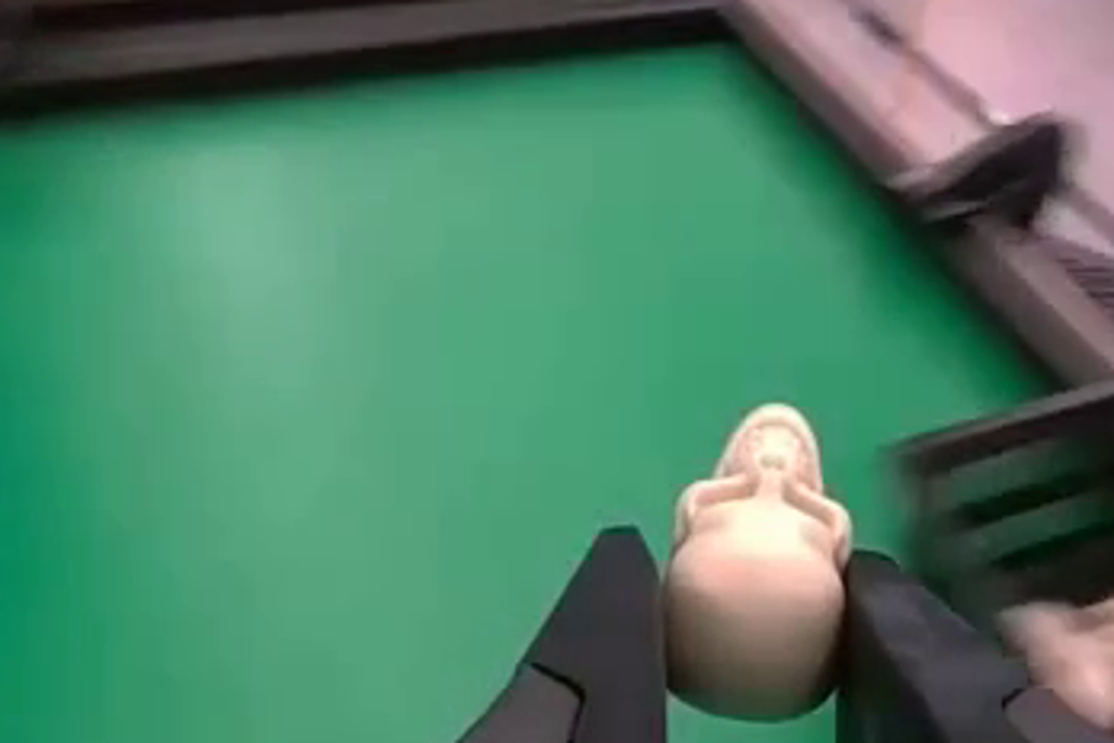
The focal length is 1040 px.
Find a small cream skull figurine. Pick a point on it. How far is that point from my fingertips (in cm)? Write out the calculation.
Where the fingertips would meet: at (749, 601), depth ≈ 10.9 cm
Small cream skull figurine: at (757, 587), depth ≈ 9.2 cm
Ahead = object depth - fingertip depth = 9.2 - 10.9 = -1.7 cm
Right of the fingertips ≈ -0.1 cm
Down from the fingertips ≈ -0.4 cm
Total distance = sqrt(ahead^2 + right^2 + down^2) = sqrt((-1.7)^2 + (-0.1)^2 + (-0.4)^2) = 1.7 cm
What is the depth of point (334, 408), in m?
0.285
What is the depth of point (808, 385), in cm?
31.0
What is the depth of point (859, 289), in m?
0.343
